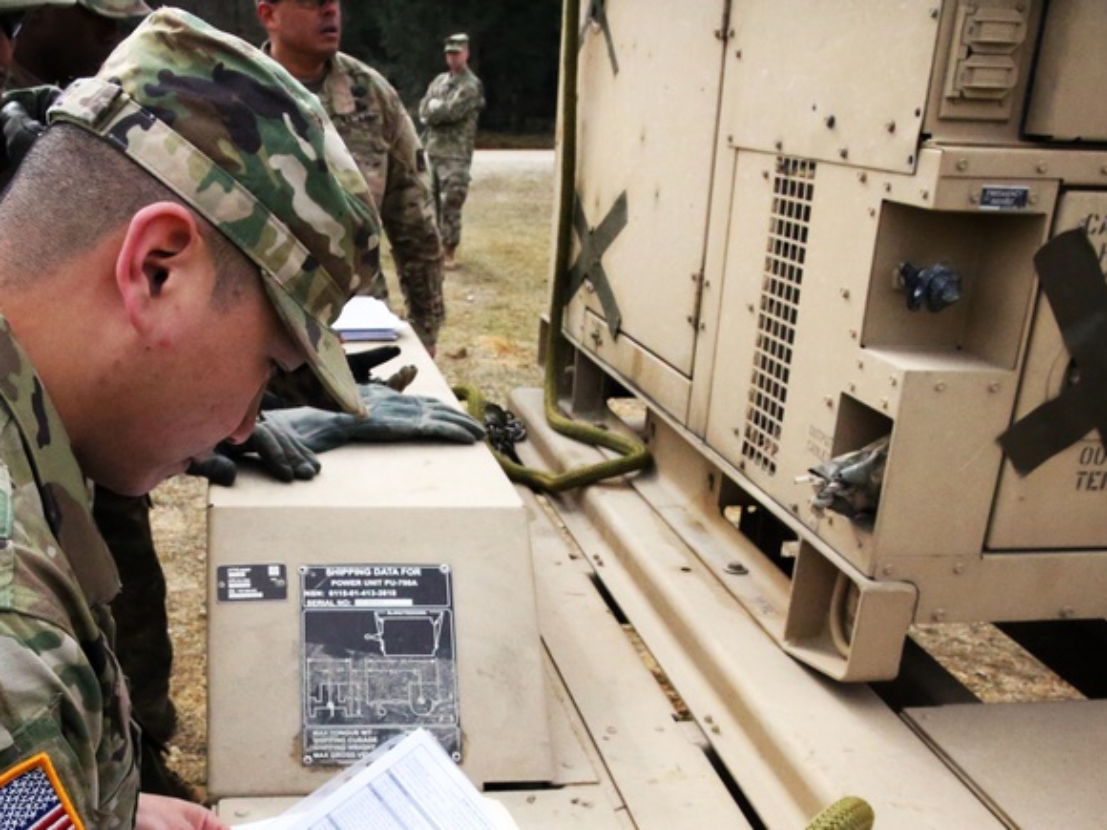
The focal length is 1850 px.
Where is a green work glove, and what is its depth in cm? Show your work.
Pixel: (380, 420)
Edge pixels: (264, 418), (478, 422)
Size in pixels = sqrt((478 - 264)^2 + (422 - 418)^2) = 214 px
Actual size ≈ 22.4 cm
Distance = focal length * actual size / size in pixels = 1850 * 22.4 / 214 = 193.6 cm
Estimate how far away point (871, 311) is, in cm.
153.3
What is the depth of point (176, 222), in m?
0.934
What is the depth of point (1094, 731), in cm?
152.8
